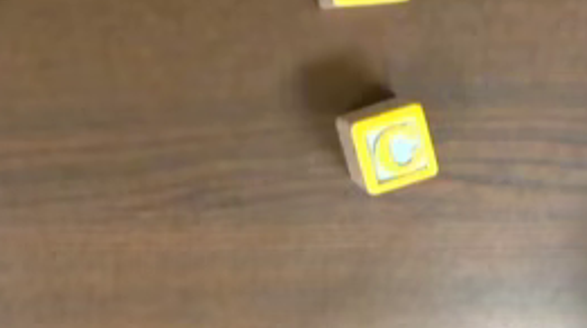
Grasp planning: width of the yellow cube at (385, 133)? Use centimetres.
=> About 3.3 cm across.
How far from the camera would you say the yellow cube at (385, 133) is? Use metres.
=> Roughly 0.287 m.
